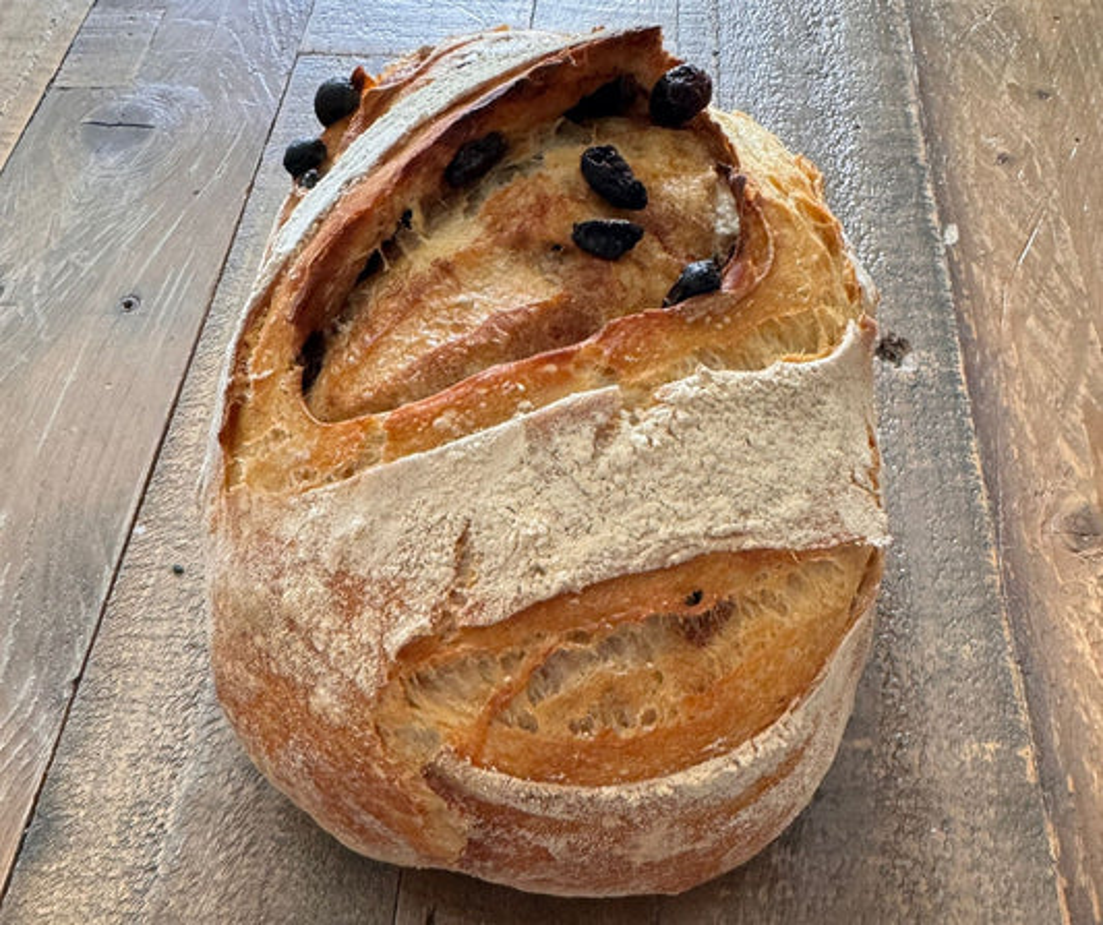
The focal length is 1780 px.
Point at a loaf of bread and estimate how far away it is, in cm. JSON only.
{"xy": [547, 470], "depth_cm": 44.1}
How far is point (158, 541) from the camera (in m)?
0.579
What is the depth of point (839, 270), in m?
0.497
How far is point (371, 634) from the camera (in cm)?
44.1
